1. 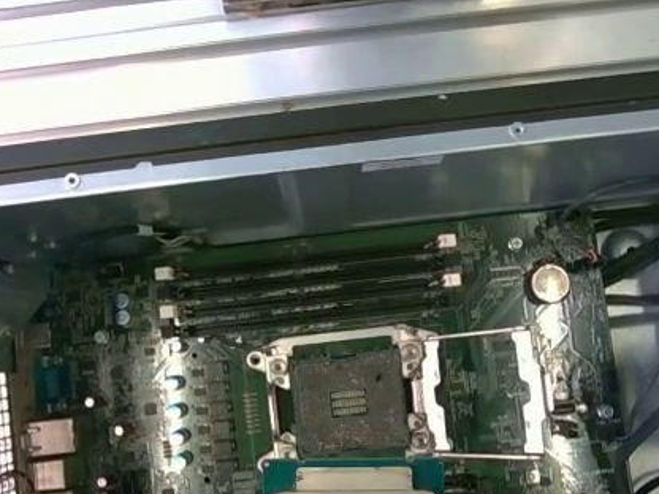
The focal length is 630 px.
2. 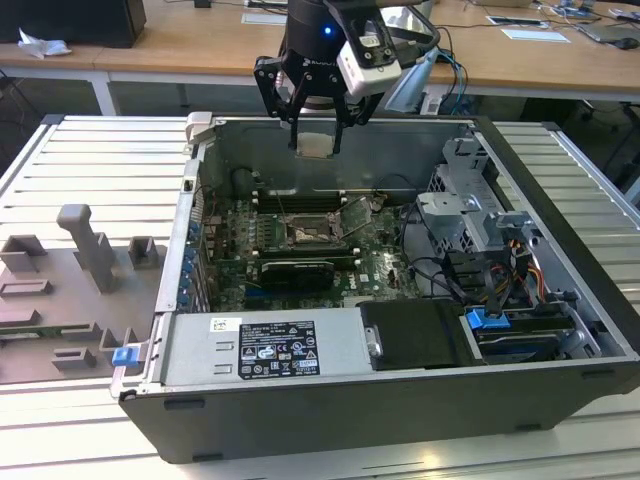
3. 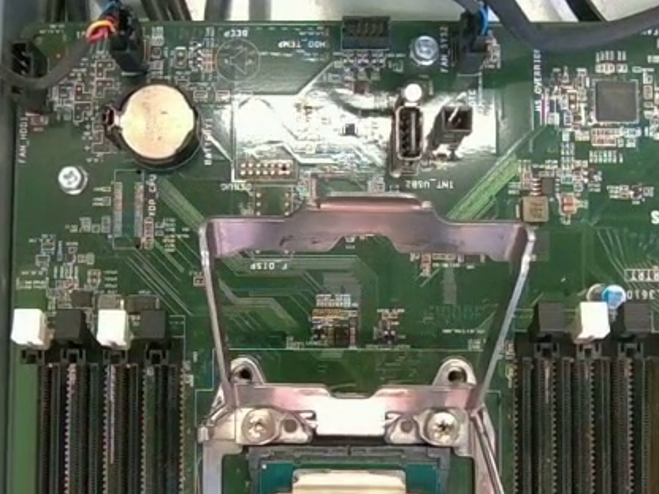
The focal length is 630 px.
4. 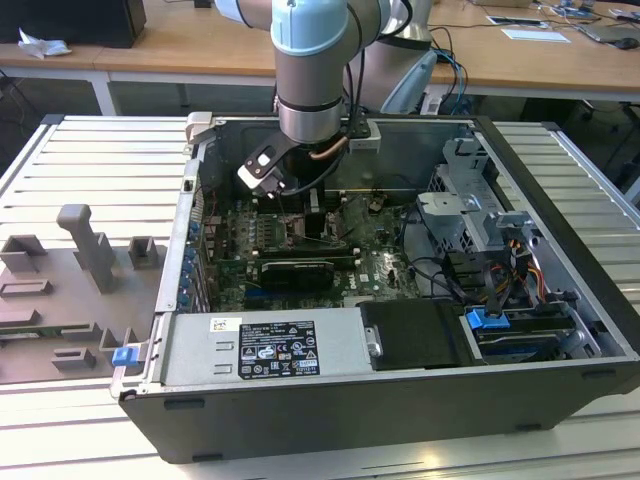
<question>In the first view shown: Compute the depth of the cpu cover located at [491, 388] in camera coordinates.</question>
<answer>I'd say 329 millimeters.</answer>
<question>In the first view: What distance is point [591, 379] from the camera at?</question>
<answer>Approximately 330 millimeters.</answer>
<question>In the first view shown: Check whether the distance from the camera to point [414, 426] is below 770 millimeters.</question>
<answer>Yes</answer>
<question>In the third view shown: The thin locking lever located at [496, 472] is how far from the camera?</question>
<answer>158 millimeters.</answer>
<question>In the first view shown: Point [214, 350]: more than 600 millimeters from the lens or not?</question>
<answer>No</answer>
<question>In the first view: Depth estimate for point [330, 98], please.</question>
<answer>That's 384 millimeters.</answer>
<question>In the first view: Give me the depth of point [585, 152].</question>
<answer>231 millimeters.</answer>
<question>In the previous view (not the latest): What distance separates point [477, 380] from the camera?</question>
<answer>157 millimeters from the camera.</answer>
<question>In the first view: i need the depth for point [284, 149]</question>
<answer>196 millimeters.</answer>
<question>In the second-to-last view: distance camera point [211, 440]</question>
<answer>Its depth is about 157 millimeters.</answer>
